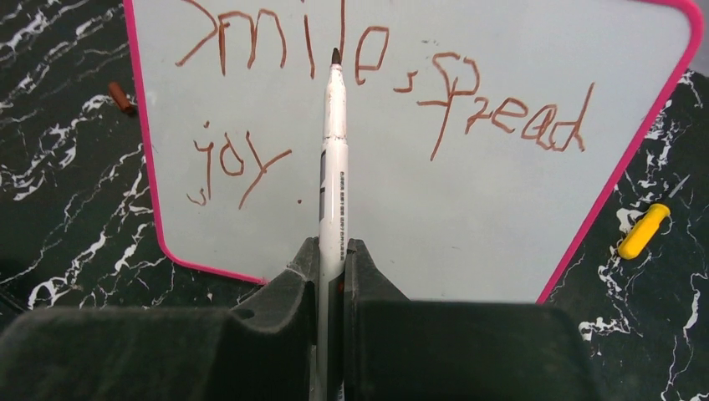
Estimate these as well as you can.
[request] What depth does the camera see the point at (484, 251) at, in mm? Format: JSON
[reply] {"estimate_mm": 292}
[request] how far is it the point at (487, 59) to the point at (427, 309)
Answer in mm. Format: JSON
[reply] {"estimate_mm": 227}
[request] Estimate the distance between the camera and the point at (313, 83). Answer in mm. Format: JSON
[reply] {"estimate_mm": 245}
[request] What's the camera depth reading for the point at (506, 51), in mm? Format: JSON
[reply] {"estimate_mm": 220}
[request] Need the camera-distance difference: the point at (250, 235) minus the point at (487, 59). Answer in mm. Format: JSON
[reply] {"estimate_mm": 93}
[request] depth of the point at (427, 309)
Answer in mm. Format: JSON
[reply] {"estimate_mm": 33}
